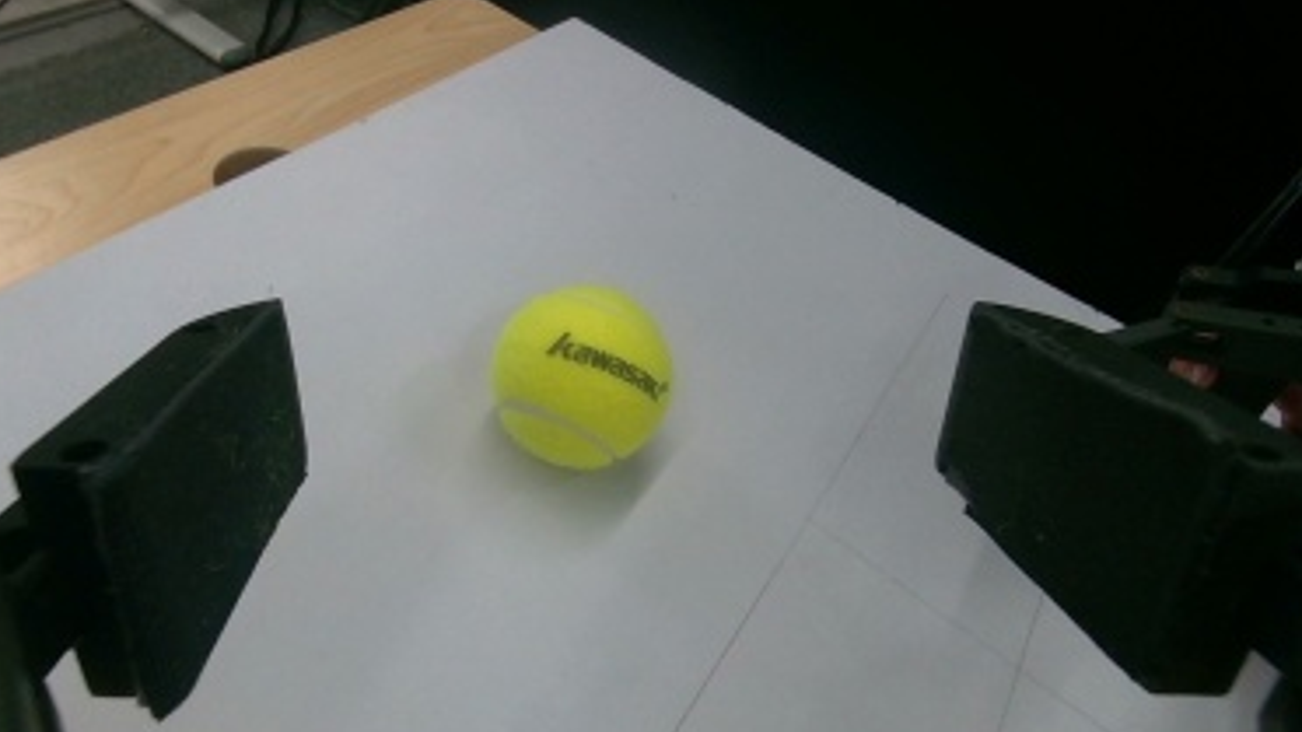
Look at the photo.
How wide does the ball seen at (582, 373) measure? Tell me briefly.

To grasp the ball seen at (582, 373), the gripper must open about 62 millimetres.

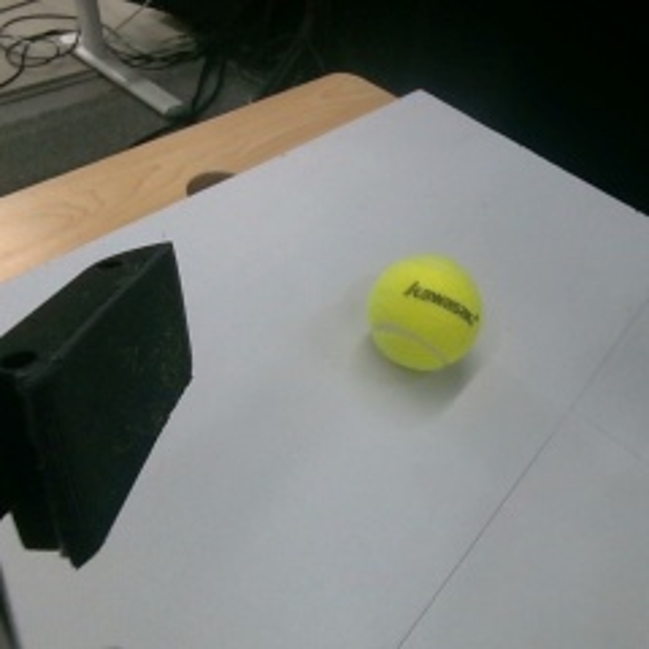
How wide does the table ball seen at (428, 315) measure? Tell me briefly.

To grasp the table ball seen at (428, 315), the gripper must open about 64 millimetres.

